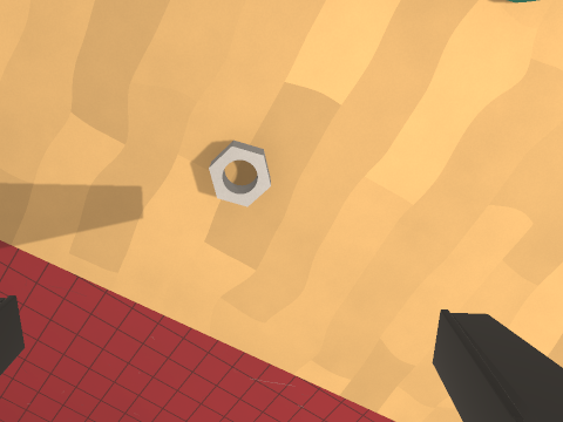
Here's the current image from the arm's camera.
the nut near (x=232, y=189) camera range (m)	0.216
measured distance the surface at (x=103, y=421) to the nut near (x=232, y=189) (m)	0.173
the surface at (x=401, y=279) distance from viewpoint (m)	0.247
